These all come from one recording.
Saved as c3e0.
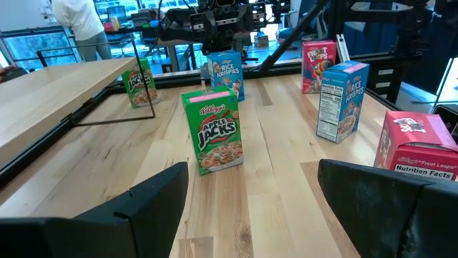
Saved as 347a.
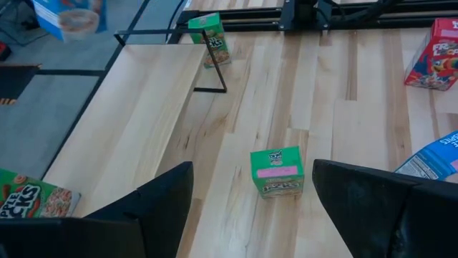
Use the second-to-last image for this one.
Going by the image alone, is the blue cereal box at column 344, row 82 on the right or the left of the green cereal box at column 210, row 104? Right
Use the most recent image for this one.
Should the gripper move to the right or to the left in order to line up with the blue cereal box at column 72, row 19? Left
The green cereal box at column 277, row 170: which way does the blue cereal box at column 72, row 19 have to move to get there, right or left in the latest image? Right
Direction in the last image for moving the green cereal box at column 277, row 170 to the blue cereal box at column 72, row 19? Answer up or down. Up
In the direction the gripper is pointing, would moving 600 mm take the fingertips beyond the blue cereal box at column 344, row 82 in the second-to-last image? Yes
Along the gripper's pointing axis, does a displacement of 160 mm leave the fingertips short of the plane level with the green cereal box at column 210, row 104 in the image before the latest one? Yes
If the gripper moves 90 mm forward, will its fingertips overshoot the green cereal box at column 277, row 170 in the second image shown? No
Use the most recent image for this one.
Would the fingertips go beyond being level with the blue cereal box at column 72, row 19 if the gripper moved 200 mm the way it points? No
